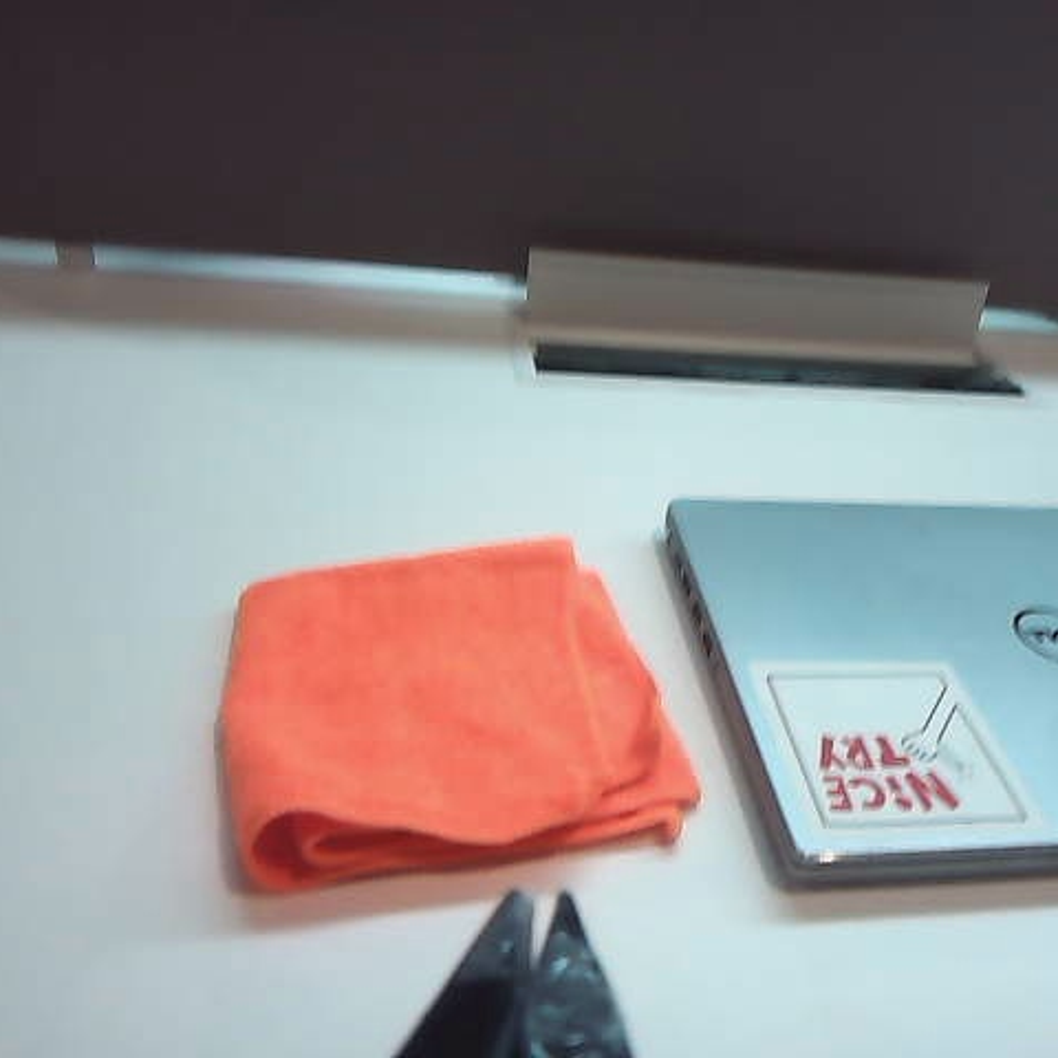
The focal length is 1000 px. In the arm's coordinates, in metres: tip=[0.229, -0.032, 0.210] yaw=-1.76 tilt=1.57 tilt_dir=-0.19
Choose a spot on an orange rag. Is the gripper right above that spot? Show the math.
Orange rag: at (450, 706)
Where the gripper would land: below the picture
Offset right in the picture ≈ -0.047 m
Offset up in the picture ≈ 0.233 m
Picture right, in the arm's axes = (cos(yaw), sin(yaw)) = (cos(-1.76), sin(-1.76)) = (-0.188, -0.982)
Picture up, in the arm's axes = (-sin(yaw), cos(yaw)) = (0.982, -0.188)
Move = offset right · picture right + offset up · picture up = -0.047 · (-0.188, -0.982) + 0.233 · (0.982, -0.188) = (0.238, 0.002) m
Target = tip + move = (0.229, -0.032) + (0.238, 0.002) = (0.467, -0.030) m
Distance to move = √(0.238² + 0.002²) = 0.238 m
Lined up (within 0.02 m)? 0.238 ≥ 0.02, so no
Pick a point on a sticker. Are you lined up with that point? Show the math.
Sticker: at (891, 739)
Where the gripper would land: below the picture
Offset right in the picture ≈ 0.122 m
Offset up in the picture ≈ 0.232 m
Picture right, in the arm's axes = (cos(yaw), sin(yaw)) = (cos(-1.76), sin(-1.76)) = (-0.188, -0.982)
Picture up, in the arm's axes = (-sin(yaw), cos(yaw)) = (0.982, -0.188)
Move = offset right · picture right + offset up · picture up = 0.122 · (-0.188, -0.982) + 0.232 · (0.982, -0.188) = (0.205, -0.163) m
Target = tip + move = (0.229, -0.032) + (0.205, -0.163) = (0.434, -0.195) m
Distance to move = √(0.205² + (-0.163)²) = 0.262 m
Lined up (within 0.02 m)? 0.262 ≥ 0.02, so no
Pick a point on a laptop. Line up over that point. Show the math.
Laptop: at (968, 693)
Where the gripper would land: below the picture
Offset right in the picture ≈ 0.161 m
Offset up in the picture ≈ 0.265 m
Picture right, in the arm's axes = (cos(yaw), sin(yaw)) = (cos(-1.76), sin(-1.76)) = (-0.188, -0.982)
Picture up, in the arm's axes = (-sin(yaw), cos(yaw)) = (0.982, -0.188)
Move = offset right · picture right + offset up · picture up = 0.161 · (-0.188, -0.982) + 0.265 · (0.982, -0.188) = (0.230, -0.208) m
Target = tip + move = (0.229, -0.032) + (0.230, -0.208) = (0.459, -0.240) m
Distance to move = √(0.230² + (-0.208)²) = 0.310 m
Already lined up (within 0.02 m)? 0.310 ≥ 0.02, so no
